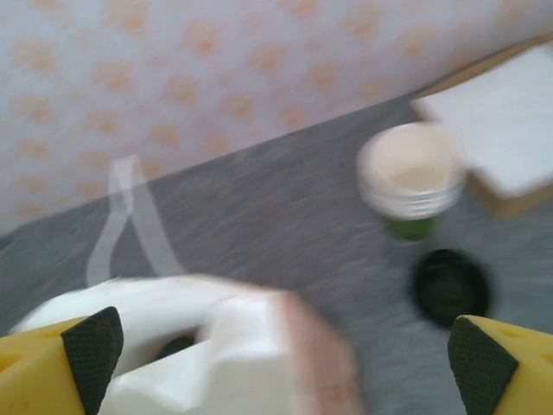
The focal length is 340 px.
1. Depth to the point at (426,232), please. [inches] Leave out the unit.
16.4
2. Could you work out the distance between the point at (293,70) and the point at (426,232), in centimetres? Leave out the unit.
30.6
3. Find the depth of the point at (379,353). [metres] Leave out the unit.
0.399
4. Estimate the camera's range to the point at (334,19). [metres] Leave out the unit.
0.461
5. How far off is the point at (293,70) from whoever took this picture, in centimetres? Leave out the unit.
51.7
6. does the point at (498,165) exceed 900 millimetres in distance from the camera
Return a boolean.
False
